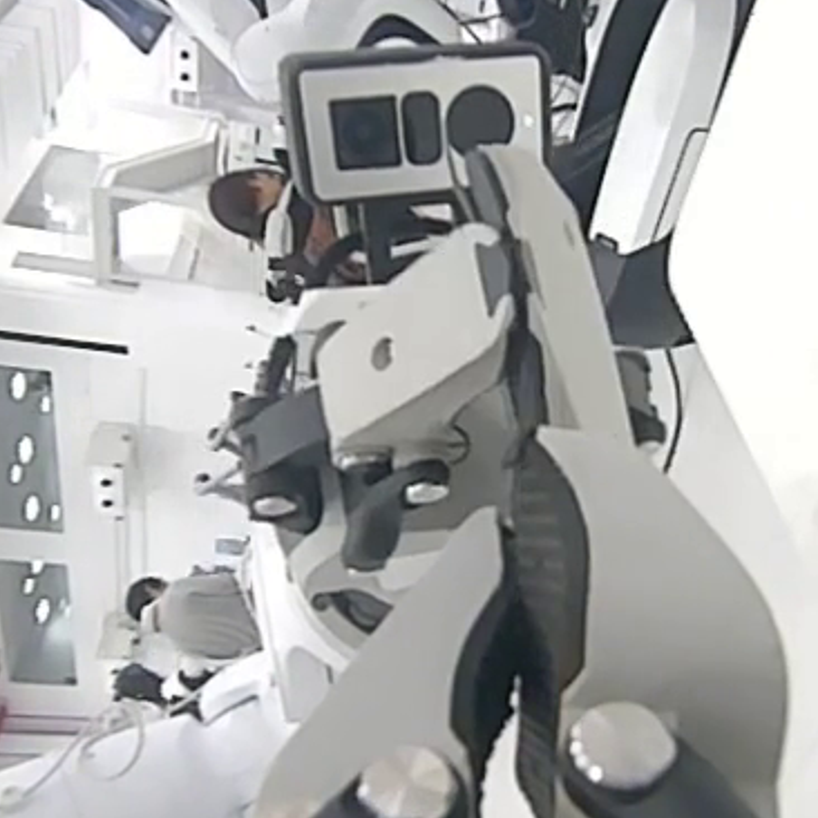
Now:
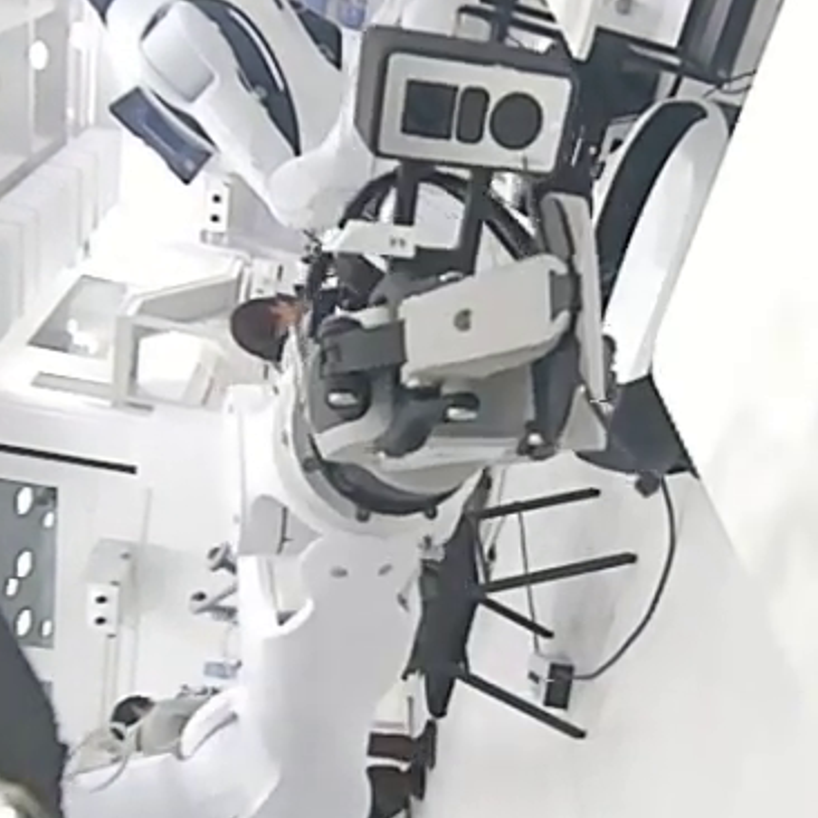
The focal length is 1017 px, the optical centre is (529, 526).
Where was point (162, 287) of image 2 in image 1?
[135, 154]
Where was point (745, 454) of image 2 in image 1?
[770, 391]
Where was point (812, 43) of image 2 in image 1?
out of view
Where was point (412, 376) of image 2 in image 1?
moved
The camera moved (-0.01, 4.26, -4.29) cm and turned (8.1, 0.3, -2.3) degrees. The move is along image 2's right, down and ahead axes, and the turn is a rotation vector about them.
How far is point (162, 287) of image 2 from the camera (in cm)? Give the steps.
Same point in image 1: (135, 154)
Lens distortion: small
Corrected for the turn = (135, 154) rotated by (-8.1, -0.3, 2.3) degrees = (157, 295)
Disparity in y = 295 - 287 = 8 px, too small to triangulate
Depth ≈ 555.6 cm
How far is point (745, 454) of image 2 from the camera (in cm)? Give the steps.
Same point in image 1: (770, 391)
Lens distortion: small
Corrected for the turn = (770, 391) rotated by (-8.1, -0.3, 2.3) degrees = (765, 545)
Disparity in y = 545 - 454 = 91 px
Pixels from centre = 545 - 526 = 19 px
Depth = (focal length · move down - pixels from centre · move ahead) / disparity = (1017 · 4.26 - 19 · (-4.29)) / 91 = (4332.42 - (-81.51)) / 91 = 4413.93 / 91 = 48.5 cm
